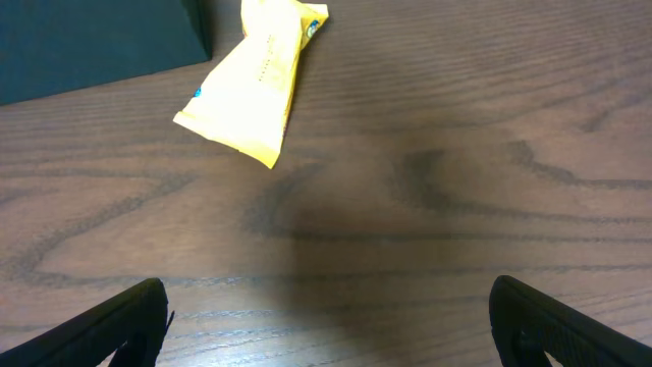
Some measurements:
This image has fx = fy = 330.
Q1. Is the fingertip distance to the yellow plastic sweet packet at pixel (236, 111) shorter than 20 centimeters? (Y/N)
A1. Y

